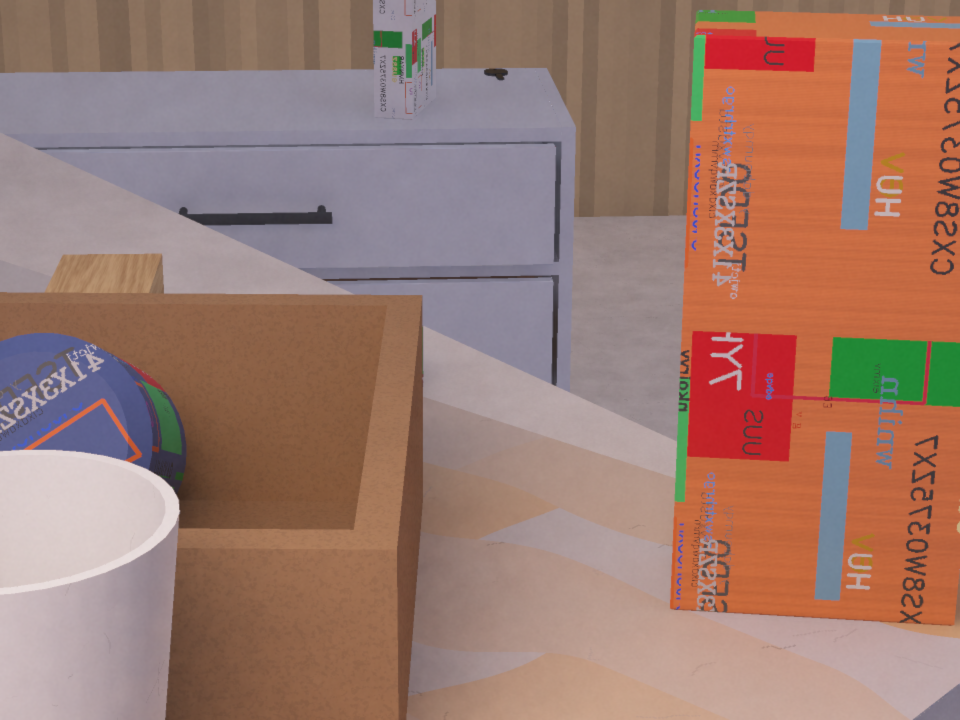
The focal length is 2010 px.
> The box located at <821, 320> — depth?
around 0.592 m
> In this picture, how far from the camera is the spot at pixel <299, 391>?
around 0.686 m
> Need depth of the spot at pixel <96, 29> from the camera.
around 3.851 m
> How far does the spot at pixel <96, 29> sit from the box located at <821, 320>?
around 3.420 m
